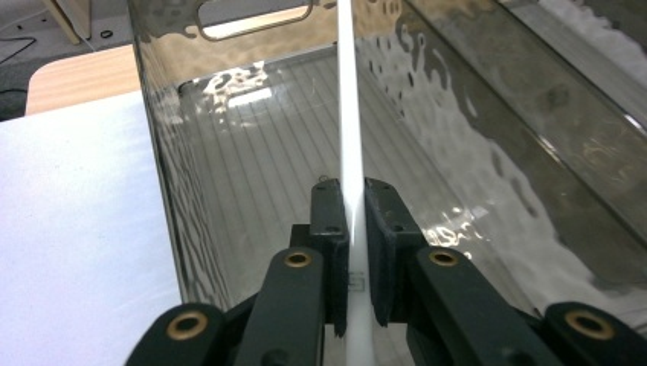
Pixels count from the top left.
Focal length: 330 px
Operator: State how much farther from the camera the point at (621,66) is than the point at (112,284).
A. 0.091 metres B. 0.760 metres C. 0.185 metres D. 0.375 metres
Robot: A
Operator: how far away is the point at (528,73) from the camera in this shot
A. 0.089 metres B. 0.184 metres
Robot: B
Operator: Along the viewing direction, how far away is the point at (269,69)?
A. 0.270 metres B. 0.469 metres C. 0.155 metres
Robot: A
